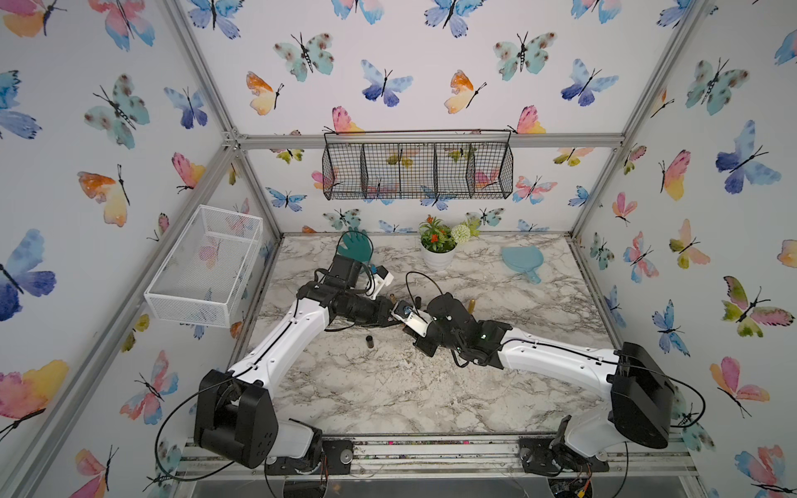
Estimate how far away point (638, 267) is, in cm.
92.9
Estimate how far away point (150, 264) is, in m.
0.626
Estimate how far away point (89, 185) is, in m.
0.567
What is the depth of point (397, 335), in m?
0.964
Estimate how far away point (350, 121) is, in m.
0.934
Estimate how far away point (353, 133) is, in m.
0.951
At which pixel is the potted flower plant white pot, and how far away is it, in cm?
(439, 241), 100.5 cm
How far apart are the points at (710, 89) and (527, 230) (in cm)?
65.8
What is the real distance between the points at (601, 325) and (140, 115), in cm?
132.3
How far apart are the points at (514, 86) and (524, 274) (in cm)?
58.5
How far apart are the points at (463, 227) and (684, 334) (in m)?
0.630
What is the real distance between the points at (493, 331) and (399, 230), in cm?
75.4
